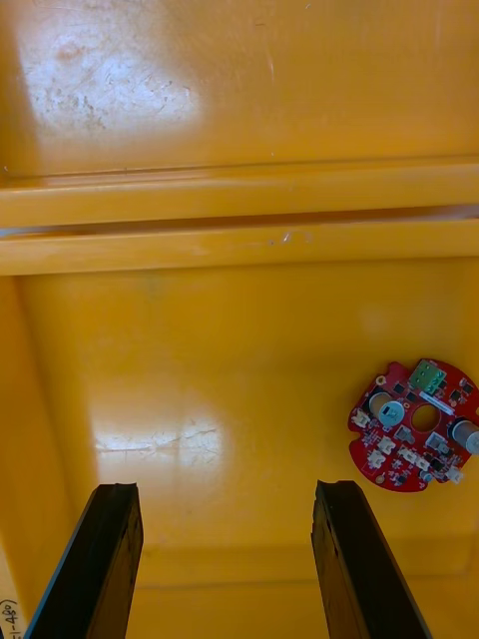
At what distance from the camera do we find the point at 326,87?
0.641 ft

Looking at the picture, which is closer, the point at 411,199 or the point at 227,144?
the point at 411,199

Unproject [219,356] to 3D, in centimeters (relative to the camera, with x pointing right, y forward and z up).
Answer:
(-0.7, 24.3, -2.9)

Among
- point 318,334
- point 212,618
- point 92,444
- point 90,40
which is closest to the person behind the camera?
point 90,40

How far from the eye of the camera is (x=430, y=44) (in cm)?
18.9

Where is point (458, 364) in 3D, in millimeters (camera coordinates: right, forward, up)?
(145, 247, -35)

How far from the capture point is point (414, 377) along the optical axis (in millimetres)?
241

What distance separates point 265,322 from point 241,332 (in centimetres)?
1.6

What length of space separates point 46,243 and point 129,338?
9.2cm

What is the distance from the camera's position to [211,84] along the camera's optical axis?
0.195m

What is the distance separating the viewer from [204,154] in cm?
20.5

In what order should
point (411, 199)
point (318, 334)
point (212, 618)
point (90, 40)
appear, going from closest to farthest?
point (411, 199) → point (90, 40) → point (318, 334) → point (212, 618)

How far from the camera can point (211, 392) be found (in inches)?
9.90

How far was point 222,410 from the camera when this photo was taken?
0.256 meters

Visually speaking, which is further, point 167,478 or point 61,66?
point 167,478

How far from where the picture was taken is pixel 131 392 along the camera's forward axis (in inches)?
9.88

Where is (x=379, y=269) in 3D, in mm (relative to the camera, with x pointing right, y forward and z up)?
(87, 226, 24)

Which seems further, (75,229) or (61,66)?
(61,66)

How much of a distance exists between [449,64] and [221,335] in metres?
0.185

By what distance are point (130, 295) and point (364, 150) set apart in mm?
152

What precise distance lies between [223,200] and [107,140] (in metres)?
0.085

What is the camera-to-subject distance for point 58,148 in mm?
204

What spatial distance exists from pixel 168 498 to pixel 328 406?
0.435ft
